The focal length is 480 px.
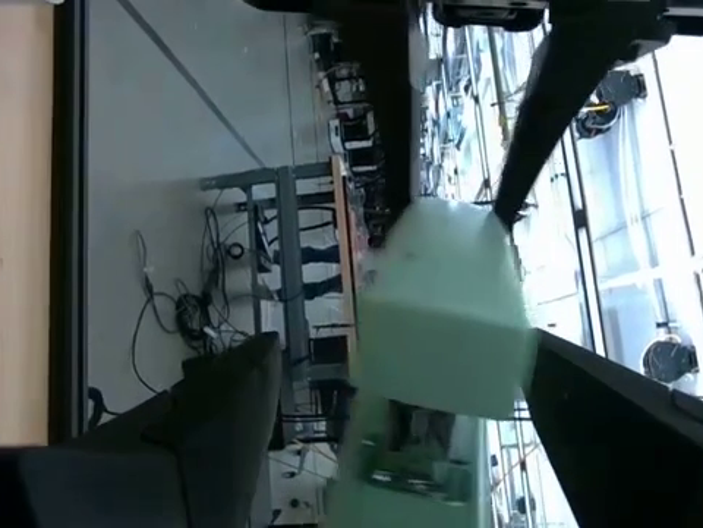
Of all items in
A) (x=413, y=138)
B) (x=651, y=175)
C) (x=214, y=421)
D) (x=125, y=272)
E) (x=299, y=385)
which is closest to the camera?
(x=214, y=421)

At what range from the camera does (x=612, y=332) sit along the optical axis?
11.722 feet

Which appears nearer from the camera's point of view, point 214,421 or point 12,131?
point 214,421

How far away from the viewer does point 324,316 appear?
313.7 cm

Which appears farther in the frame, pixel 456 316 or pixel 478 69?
pixel 478 69

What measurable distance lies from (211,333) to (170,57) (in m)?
1.442

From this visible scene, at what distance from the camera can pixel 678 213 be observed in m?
3.213

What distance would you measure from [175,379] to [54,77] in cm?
199.6

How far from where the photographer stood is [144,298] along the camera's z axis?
2.004m

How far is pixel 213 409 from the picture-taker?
0.068 m

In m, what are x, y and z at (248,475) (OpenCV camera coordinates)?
(-0.018, 0.038, 0.084)

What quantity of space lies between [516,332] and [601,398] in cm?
1.7

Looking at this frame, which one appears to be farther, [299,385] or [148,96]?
[299,385]

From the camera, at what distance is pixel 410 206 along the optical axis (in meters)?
0.163

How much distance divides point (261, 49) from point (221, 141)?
1.560 m

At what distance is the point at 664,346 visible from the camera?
3.314 meters

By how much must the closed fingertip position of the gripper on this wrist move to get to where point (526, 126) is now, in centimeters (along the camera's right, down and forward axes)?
(4.1, -6.0, 3.1)

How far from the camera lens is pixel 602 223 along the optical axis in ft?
12.266

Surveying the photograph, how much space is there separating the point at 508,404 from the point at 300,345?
247.8 cm

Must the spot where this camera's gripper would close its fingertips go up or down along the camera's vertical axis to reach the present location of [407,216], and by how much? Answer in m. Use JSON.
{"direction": "up", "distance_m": 0.034}

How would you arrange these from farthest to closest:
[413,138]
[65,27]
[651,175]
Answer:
[651,175] → [65,27] → [413,138]

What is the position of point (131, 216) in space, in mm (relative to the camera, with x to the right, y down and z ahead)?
(-916, -198, 1973)

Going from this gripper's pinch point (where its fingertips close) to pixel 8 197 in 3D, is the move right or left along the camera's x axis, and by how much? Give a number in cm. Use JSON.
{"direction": "left", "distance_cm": 26.1}

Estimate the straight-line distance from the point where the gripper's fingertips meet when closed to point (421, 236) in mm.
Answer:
30

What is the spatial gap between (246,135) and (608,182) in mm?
2792

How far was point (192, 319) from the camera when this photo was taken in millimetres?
2362

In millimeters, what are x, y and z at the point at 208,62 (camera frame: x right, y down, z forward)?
(-895, -1263, 2980)
